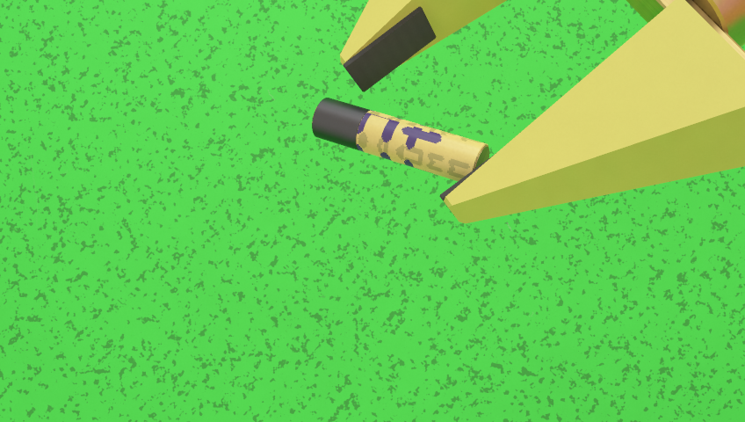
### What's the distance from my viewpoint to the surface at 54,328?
approximately 417 mm

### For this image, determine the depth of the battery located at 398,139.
approximately 217 mm

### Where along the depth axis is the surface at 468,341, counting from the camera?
approximately 417 mm

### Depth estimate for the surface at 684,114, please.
approximately 186 mm

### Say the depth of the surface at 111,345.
approximately 417 mm

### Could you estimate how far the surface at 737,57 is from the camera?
approximately 183 mm

